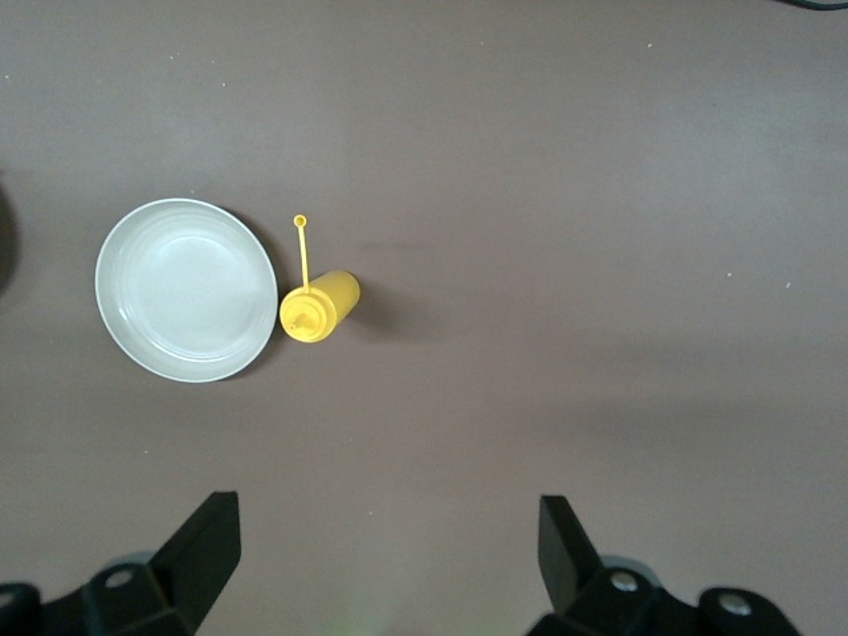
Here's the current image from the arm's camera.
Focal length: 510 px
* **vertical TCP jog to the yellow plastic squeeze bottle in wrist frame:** 4.0 cm up
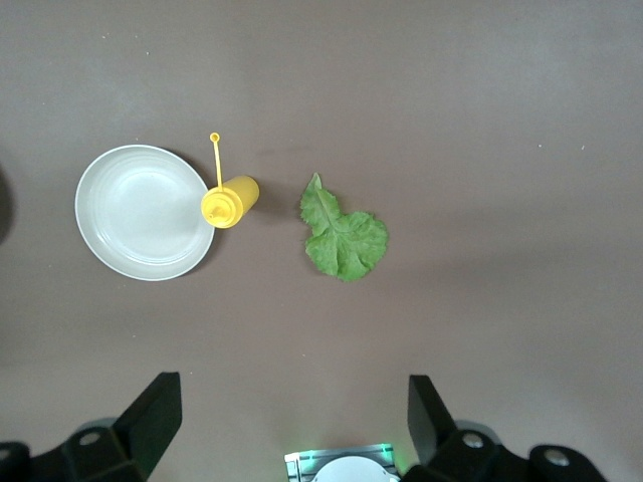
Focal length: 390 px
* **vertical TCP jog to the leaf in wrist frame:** 0.9 cm up
